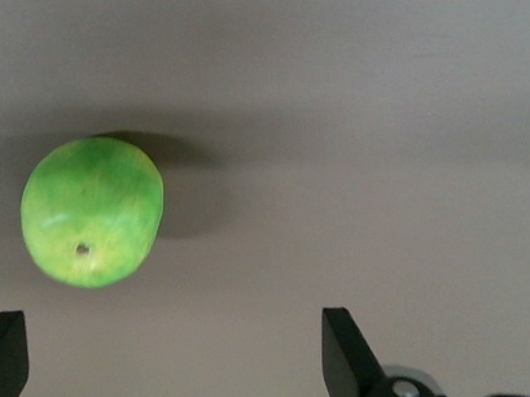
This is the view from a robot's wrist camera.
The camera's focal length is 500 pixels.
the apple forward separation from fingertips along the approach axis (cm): 9.6
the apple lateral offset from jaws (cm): left: 4.7
